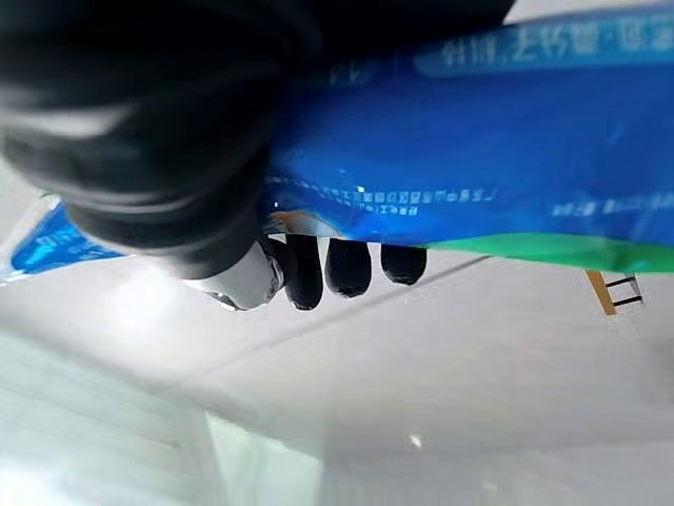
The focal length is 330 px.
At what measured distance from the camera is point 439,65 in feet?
0.208

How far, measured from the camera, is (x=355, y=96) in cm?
7.3

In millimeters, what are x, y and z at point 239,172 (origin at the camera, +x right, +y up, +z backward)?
(-17, 20, -68)

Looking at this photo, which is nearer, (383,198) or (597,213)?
(597,213)

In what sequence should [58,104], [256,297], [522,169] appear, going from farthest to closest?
1. [256,297]
2. [522,169]
3. [58,104]

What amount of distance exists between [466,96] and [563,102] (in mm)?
17

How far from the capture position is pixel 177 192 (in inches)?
2.42

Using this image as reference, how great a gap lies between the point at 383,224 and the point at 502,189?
0.037 metres

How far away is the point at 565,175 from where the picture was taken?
2.67 inches

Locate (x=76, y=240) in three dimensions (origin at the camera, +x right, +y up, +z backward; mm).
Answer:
(-90, 10, -123)

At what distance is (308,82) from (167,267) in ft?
0.183

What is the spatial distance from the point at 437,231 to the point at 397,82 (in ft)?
0.151

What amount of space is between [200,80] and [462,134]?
50mm

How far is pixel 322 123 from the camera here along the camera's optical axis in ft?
0.259

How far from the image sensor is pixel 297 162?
0.092m

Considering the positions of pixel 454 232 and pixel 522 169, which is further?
pixel 454 232

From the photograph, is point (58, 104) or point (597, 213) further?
point (597, 213)

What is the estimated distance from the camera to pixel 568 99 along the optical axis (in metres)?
0.060

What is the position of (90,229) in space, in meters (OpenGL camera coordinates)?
(-0.048, 0.008, -0.070)

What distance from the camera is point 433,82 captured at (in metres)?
0.065

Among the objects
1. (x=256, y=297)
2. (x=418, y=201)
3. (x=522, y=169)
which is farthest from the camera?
(x=256, y=297)

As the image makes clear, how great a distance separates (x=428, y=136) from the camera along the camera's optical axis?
0.071m

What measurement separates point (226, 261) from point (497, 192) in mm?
69
